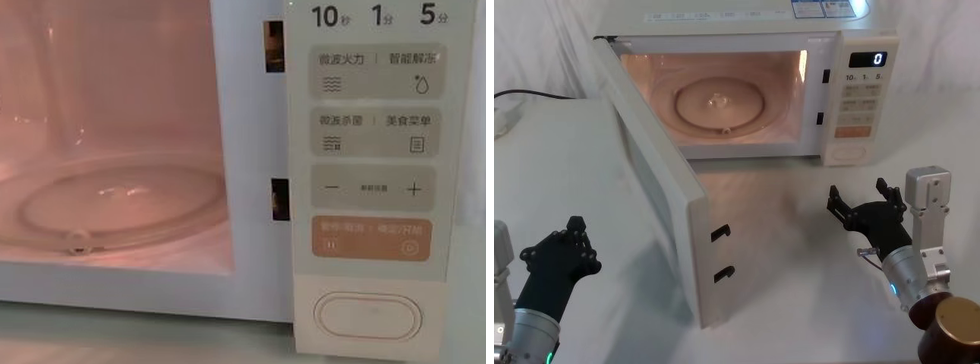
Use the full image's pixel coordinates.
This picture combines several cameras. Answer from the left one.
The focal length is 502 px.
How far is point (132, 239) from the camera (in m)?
0.349
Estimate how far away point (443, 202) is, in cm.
23.5
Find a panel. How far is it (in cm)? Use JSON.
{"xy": [369, 317], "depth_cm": 26.9}
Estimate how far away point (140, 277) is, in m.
0.312
